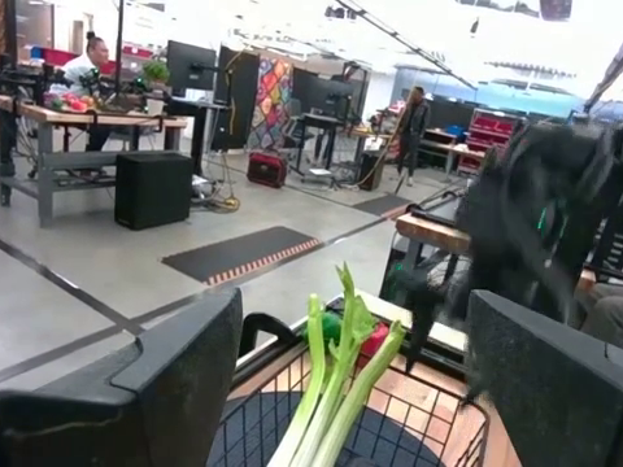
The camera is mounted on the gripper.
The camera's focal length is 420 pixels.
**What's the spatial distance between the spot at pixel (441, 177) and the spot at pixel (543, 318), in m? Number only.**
5.65

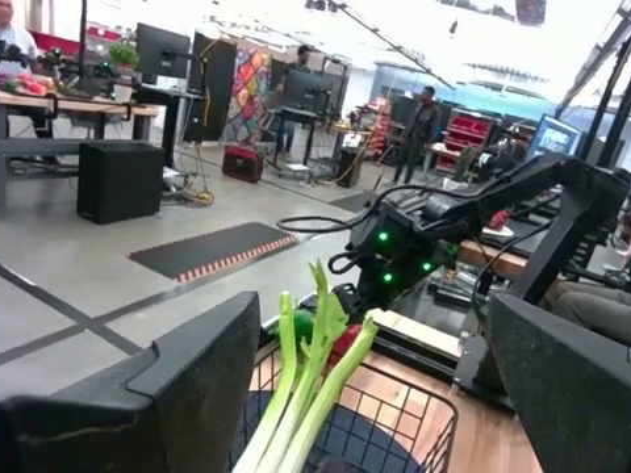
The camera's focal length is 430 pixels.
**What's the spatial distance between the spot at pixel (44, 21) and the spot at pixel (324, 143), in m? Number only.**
3.25

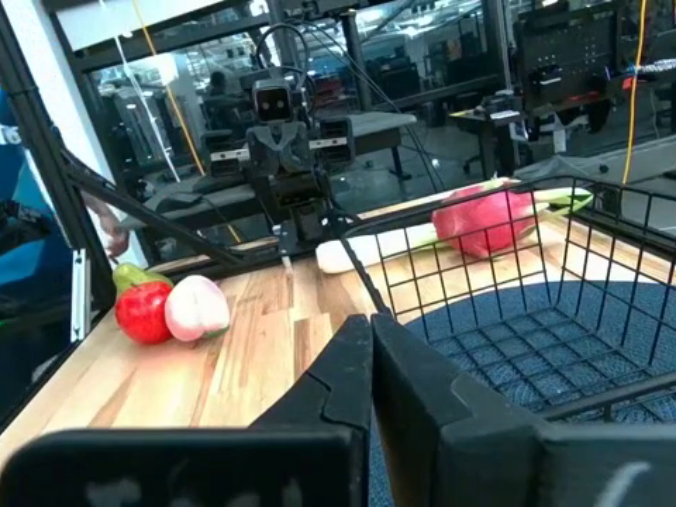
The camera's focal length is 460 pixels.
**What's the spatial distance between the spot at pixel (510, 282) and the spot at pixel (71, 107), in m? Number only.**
3.59

